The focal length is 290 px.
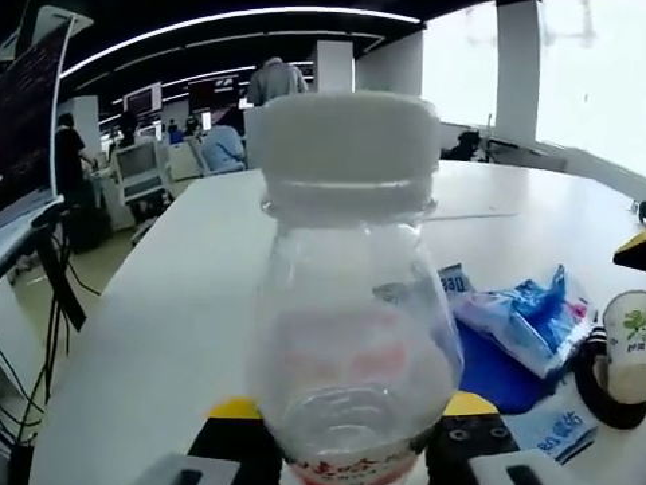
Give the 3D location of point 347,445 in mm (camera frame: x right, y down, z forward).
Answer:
(5, 49, 56)

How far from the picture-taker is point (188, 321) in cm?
25.7

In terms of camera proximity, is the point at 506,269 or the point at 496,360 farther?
the point at 506,269

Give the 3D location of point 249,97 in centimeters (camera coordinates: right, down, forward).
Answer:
(-71.1, -138.1, 238.0)

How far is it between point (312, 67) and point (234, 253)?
19.719 ft

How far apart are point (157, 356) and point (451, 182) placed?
763 mm

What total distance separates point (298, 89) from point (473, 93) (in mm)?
2166

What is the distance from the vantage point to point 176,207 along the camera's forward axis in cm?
63.3

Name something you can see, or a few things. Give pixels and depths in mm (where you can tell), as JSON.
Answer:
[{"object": "clear plastic bottle", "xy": [352, 345]}, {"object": "cup", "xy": [630, 345]}, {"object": "worktop", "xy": [184, 293], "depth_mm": 303}]

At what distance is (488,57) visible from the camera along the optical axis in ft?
7.943

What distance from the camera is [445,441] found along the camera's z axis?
60 millimetres

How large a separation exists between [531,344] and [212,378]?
0.241 metres

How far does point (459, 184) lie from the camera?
2.269ft

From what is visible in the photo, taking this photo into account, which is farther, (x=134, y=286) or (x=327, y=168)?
(x=134, y=286)

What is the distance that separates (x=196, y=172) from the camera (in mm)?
4826

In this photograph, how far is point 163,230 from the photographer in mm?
498

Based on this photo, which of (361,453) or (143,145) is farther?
(143,145)

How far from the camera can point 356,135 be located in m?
0.045
